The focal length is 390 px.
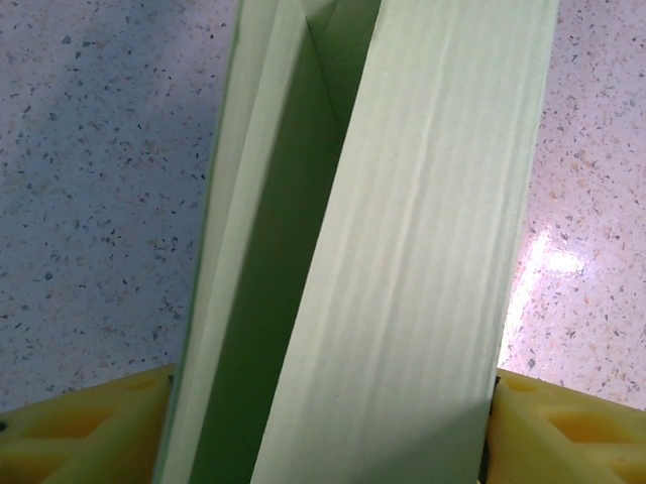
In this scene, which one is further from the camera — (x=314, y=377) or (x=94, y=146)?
(x=94, y=146)

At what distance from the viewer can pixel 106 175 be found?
0.571ft

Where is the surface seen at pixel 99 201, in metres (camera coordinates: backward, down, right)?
(-0.172, -0.018, -0.099)

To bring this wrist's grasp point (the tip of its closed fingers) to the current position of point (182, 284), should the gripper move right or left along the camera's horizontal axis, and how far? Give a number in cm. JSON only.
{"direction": "left", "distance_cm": 6.2}

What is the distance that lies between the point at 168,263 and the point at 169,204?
27 millimetres

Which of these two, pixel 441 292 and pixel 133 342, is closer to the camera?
pixel 441 292

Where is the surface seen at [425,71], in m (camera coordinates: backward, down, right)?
(-0.085, -0.037, 0.022)

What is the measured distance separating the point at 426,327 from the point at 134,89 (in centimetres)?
17.6

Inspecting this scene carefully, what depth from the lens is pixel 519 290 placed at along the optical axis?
18.2 centimetres

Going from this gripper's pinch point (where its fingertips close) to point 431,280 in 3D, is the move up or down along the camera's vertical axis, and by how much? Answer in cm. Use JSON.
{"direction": "up", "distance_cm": 2.7}

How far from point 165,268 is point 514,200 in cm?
14.3

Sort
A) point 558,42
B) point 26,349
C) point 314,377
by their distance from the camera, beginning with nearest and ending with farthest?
point 314,377 < point 26,349 < point 558,42

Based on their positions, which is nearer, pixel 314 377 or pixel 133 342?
pixel 314 377

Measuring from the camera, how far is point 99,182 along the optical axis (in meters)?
0.17

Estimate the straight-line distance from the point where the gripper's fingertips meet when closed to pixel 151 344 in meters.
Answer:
0.10

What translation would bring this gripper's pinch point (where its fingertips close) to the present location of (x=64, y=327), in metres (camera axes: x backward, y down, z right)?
(-0.069, 0.002, -0.109)

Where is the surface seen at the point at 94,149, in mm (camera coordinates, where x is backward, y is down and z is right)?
(-175, -41, -103)

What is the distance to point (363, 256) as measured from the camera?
0.07 metres

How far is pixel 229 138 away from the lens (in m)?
0.08

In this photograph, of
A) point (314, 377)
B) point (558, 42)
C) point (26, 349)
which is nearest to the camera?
point (314, 377)

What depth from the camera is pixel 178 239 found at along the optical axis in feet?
0.56

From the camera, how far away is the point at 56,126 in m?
0.17

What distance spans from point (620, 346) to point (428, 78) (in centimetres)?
17.4

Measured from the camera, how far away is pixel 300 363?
68 mm

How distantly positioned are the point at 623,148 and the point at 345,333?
208 mm

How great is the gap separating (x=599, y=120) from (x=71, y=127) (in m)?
0.26

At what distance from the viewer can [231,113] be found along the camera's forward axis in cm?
7.7
